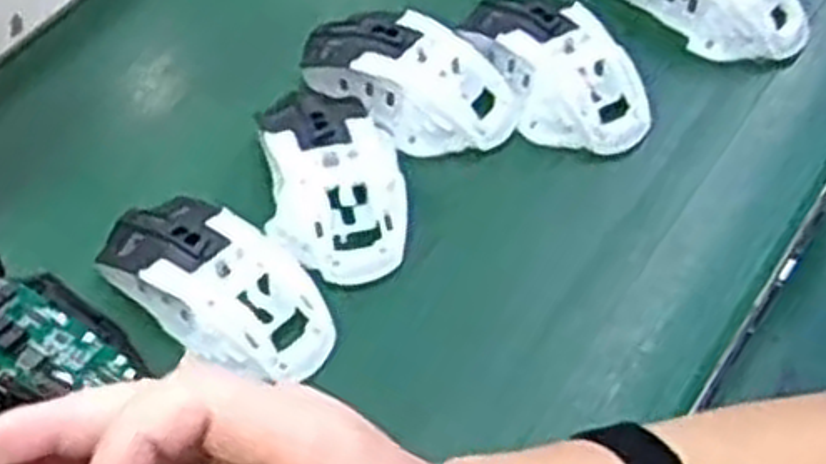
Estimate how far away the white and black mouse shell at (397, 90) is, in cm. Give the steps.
Opposite edges: (323, 24), (499, 147)
Actual size ≈ 10.8 cm
Size in the image = √((499 - 323)² + (147 - 24)²) = 215 px
Focal length ≈ 1200 px
Distance = focal length · actual size / size in the image = 1200 · 10.8 / 215 = 60.3 cm
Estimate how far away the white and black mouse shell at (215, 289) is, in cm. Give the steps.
Opposite edges: (131, 209), (315, 375)
Actual size ≈ 10.9 cm
Size in the image = √((315 - 131)² + (375 - 209)²) = 248 px
Distance = focal length · actual size / size in the image = 1200 · 10.9 / 248 = 52.7 cm
